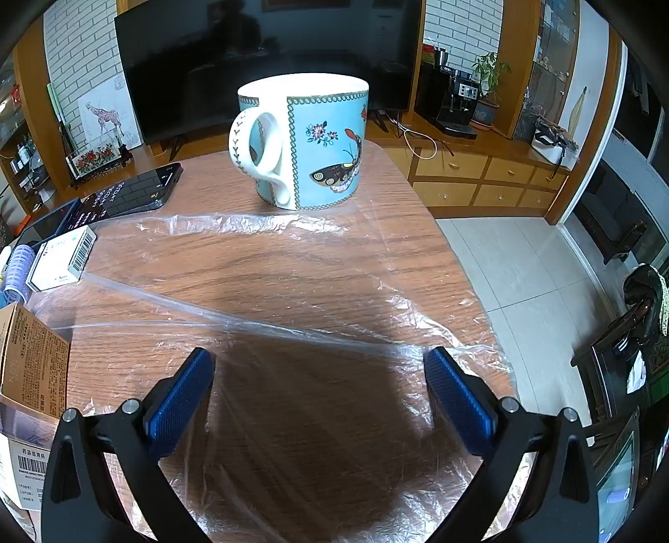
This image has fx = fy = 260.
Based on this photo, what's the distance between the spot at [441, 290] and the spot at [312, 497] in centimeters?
12 centimeters
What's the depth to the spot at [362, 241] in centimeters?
15 centimeters
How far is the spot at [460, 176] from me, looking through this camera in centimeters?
113 centimeters
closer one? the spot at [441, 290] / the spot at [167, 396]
the spot at [167, 396]
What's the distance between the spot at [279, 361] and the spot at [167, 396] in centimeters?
5 centimeters
